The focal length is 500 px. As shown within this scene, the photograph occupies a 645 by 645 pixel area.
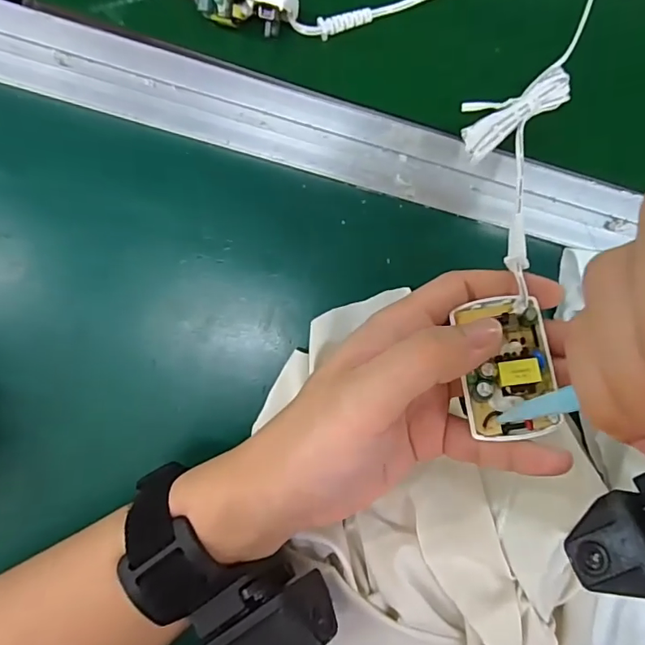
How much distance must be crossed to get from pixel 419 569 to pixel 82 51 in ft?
1.009

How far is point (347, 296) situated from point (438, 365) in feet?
0.378

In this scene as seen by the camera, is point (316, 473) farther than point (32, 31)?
No

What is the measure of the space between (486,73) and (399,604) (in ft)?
1.089

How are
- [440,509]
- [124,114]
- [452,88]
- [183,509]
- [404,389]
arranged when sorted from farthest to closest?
[452,88] → [124,114] → [440,509] → [183,509] → [404,389]

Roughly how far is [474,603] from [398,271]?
0.165 metres

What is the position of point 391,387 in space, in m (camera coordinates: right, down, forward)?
(0.025, 0.022, 0.168)

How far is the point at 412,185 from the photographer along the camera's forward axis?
0.892ft

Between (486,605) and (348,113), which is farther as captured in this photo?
(348,113)

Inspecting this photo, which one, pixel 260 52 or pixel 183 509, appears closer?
pixel 183 509

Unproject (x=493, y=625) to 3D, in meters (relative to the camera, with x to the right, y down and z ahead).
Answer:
(0.076, 0.133, 0.212)

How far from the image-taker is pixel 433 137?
0.273 meters

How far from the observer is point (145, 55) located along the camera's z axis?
0.276m

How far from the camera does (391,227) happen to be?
27.3cm

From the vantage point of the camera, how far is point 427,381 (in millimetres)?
169

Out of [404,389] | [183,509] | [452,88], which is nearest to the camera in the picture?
[404,389]

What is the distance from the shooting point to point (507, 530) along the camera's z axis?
0.222 meters

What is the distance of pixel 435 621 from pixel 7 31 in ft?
1.169

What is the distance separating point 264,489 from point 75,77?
0.750 ft

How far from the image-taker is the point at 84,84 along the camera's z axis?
27.1 centimetres

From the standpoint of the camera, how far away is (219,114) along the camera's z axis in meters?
0.275

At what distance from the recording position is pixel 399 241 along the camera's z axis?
0.895 feet

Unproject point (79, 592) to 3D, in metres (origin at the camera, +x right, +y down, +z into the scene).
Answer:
(-0.099, 0.113, 0.225)
